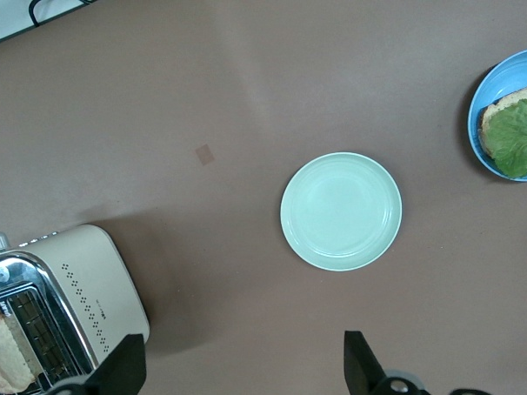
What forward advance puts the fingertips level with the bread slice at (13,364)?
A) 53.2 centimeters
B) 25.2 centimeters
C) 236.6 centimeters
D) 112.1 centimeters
B
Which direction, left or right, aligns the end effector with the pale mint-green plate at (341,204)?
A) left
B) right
B
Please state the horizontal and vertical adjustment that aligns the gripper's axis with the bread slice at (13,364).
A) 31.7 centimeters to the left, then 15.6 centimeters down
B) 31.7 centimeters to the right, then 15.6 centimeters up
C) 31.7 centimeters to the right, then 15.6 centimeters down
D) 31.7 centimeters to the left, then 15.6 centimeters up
A
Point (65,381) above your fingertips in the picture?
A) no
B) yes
A
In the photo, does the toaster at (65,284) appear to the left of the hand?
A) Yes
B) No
A
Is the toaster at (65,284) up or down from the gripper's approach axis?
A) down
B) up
A
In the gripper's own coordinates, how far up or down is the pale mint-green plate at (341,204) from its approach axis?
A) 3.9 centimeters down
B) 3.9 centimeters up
B
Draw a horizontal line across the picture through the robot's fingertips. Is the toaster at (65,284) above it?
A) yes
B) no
A
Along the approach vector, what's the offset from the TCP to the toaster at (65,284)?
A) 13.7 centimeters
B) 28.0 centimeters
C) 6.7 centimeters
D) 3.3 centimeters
B
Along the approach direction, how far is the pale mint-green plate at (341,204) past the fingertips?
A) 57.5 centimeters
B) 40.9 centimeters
B
